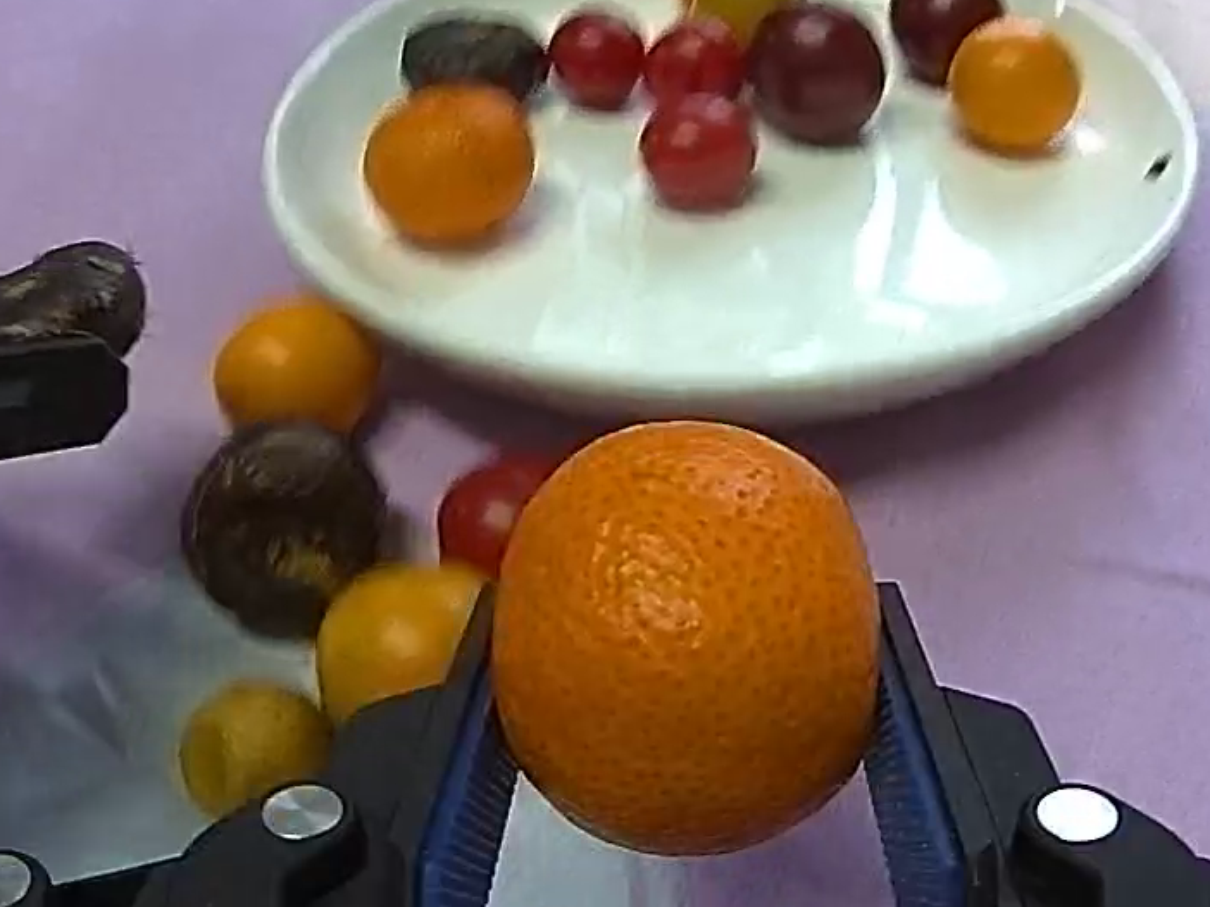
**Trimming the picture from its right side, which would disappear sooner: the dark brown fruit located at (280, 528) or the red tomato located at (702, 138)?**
the red tomato

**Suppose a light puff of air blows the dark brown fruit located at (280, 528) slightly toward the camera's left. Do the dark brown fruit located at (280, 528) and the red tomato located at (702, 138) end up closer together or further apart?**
further apart

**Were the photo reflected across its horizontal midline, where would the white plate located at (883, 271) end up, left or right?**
right

